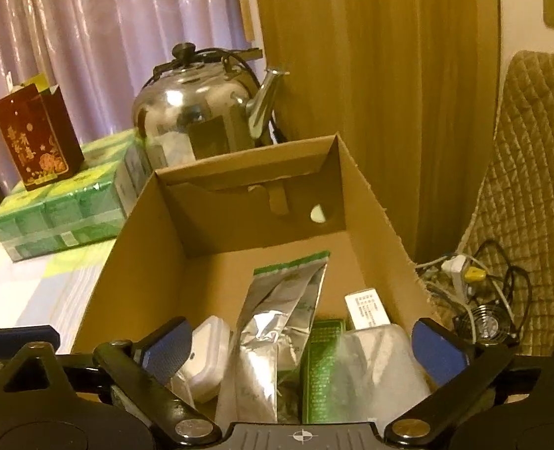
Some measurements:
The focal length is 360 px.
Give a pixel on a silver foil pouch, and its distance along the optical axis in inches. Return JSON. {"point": [276, 331], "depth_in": 8.7}
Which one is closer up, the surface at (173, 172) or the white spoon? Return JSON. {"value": null}
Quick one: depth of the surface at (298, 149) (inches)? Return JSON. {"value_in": 15.5}
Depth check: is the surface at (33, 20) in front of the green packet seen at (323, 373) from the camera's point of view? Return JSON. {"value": false}
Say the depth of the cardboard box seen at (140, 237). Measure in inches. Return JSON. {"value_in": 13.3}
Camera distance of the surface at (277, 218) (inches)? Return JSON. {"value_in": 17.4}
